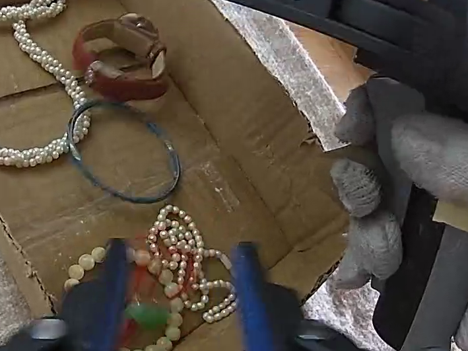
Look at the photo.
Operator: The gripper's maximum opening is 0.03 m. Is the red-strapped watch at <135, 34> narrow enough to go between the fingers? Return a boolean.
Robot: False
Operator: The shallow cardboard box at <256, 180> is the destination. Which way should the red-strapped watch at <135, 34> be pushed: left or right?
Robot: right
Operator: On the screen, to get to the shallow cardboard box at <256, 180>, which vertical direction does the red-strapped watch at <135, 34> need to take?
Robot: down
